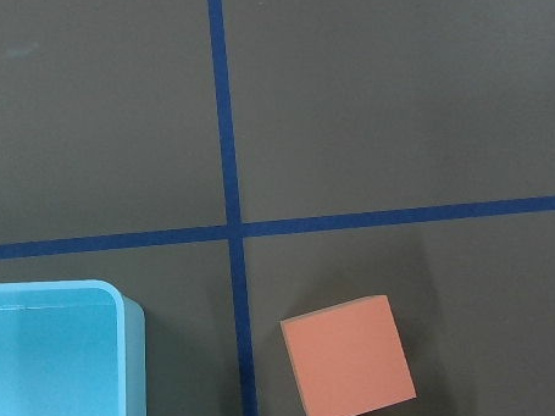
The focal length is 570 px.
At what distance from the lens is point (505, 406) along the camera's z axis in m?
0.377

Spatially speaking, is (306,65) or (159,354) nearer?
(159,354)

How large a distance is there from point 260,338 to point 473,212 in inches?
6.72

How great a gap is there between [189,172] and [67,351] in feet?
0.481

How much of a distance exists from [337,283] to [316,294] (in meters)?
0.016

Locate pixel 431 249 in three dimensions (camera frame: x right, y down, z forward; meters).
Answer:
(0.105, 0.029, 0.393)

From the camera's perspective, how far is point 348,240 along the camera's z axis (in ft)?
1.286

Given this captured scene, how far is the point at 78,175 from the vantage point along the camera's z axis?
1.287 feet

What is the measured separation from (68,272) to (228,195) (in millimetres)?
121

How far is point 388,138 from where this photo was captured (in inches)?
15.95

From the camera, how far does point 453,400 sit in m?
0.376

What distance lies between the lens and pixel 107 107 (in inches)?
15.79

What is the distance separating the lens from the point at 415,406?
0.375 meters

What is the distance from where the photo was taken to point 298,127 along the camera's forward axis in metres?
0.404

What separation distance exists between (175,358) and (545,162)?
0.951 ft

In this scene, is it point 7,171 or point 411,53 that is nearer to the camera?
point 7,171

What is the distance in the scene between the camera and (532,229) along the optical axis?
0.398 metres

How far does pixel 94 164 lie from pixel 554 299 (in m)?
0.329

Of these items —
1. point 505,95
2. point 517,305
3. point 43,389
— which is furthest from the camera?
point 505,95

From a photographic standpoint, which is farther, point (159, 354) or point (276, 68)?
point (276, 68)

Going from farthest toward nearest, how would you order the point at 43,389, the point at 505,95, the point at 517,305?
the point at 505,95 → the point at 517,305 → the point at 43,389

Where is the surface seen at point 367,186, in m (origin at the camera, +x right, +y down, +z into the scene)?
(0.063, -0.015, 0.399)

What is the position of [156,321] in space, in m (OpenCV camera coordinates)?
(-0.082, 0.077, 0.378)
